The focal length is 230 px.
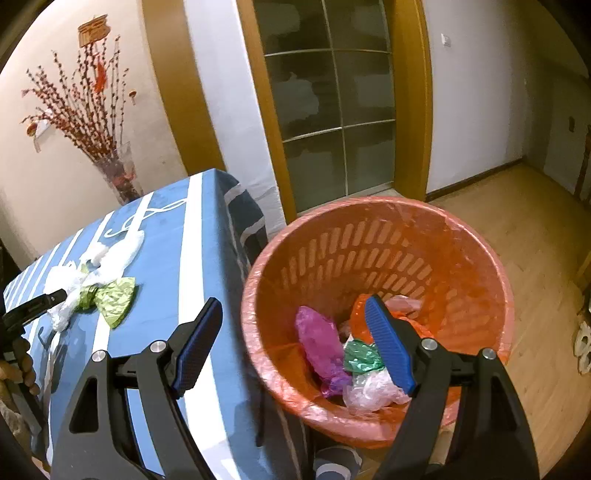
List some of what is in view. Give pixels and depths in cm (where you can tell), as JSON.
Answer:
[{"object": "green wrapper", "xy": [115, 295], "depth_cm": 20.7}, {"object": "wooden floor", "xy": [536, 240]}, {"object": "orange basket", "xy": [369, 259], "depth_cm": 34.5}, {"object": "glass door", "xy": [332, 111]}]

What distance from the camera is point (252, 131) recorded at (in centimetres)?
84.5

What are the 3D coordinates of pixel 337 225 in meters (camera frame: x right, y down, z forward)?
(0.057, -0.020, 0.306)

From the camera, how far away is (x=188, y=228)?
12.03 inches

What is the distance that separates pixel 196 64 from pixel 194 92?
0.119 m

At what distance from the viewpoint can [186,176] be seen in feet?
2.802

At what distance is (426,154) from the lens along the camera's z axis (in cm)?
120.8

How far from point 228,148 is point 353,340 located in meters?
0.835

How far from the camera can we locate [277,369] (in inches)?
6.04

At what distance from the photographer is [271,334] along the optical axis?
0.202 metres

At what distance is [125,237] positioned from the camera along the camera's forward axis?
0.327 metres

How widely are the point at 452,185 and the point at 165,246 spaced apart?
1956mm

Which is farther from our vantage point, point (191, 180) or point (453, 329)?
point (191, 180)

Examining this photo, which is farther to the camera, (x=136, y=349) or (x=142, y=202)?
(x=142, y=202)

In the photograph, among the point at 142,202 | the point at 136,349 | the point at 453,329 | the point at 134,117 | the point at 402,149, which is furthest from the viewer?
the point at 402,149

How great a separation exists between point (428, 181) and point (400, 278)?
1379 mm

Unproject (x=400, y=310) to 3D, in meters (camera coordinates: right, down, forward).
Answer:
(0.176, 0.118, 0.341)

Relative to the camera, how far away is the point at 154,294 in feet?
0.702
